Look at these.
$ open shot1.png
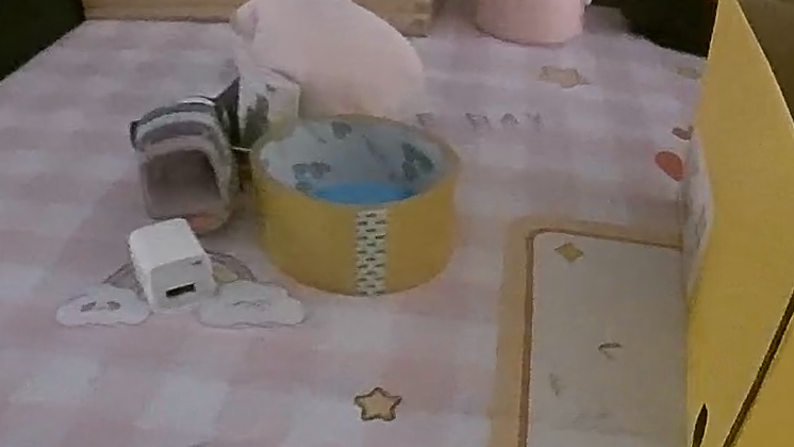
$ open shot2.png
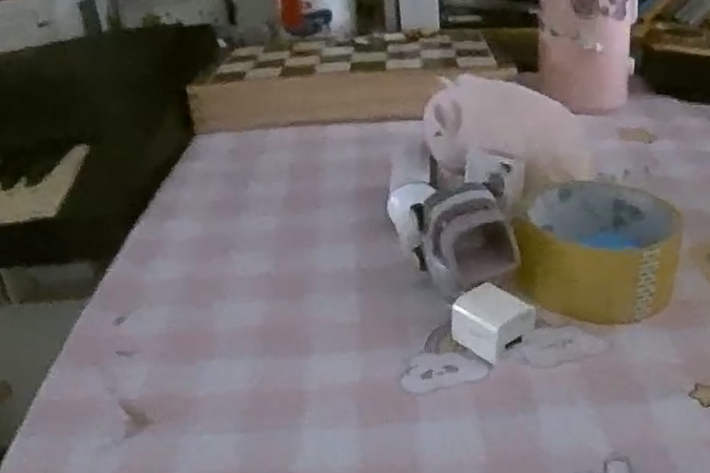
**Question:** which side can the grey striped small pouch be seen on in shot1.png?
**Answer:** left

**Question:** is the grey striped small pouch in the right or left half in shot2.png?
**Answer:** right

